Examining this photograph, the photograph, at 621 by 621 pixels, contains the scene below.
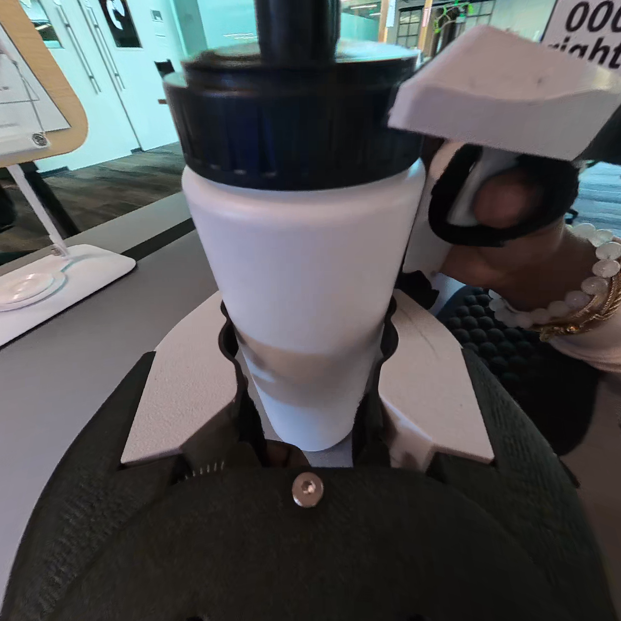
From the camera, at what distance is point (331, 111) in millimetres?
49

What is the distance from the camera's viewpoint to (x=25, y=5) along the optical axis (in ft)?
9.228

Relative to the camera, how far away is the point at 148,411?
0.068 metres

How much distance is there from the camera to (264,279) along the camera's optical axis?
0.236ft

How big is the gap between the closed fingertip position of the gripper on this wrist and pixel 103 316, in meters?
0.298

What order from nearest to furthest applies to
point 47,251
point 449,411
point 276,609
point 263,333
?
1. point 276,609
2. point 449,411
3. point 263,333
4. point 47,251

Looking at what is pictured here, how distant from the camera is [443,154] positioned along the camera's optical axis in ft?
0.306

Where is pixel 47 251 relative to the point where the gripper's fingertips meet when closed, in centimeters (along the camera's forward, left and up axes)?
(29.3, 44.1, 9.0)

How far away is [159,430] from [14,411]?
27.7 centimetres

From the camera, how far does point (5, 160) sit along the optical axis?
0.275 meters

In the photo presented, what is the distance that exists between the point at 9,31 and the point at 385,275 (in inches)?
18.76

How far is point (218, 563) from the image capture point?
41mm

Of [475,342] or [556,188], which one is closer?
[556,188]

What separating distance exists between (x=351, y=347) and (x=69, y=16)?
17.860 feet

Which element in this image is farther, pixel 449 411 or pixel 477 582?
pixel 449 411

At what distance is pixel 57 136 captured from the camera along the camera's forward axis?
0.308m

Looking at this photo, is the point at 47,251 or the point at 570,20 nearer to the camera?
the point at 570,20

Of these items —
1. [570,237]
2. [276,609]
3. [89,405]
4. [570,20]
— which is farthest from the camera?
[89,405]

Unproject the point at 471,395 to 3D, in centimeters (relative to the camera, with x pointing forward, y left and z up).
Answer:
(7.2, -4.4, -2.3)

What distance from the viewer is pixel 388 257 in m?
0.076

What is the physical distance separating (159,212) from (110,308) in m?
0.307

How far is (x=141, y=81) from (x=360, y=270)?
573.6 centimetres

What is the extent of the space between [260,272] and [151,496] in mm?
54

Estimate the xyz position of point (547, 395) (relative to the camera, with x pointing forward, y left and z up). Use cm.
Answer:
(19.6, -17.9, -6.4)

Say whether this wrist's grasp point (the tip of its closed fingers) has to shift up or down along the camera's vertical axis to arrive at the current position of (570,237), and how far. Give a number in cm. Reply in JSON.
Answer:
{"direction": "up", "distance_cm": 3.2}

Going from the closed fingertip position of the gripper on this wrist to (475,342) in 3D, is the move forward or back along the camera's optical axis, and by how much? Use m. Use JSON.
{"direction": "forward", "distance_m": 0.091}

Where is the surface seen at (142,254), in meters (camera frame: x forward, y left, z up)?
(0.415, 0.268, 0.089)
